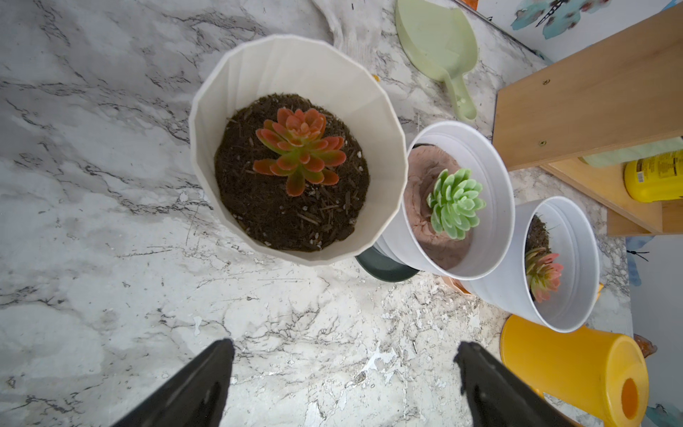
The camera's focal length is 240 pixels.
In this image, is the ribbed cream pot seen at column 296, row 58 less than 0.25 metres from the tips of the fingers?
Yes
Quick one: fingertip distance to the orange-red succulent seen at column 300, row 148?
0.126 metres
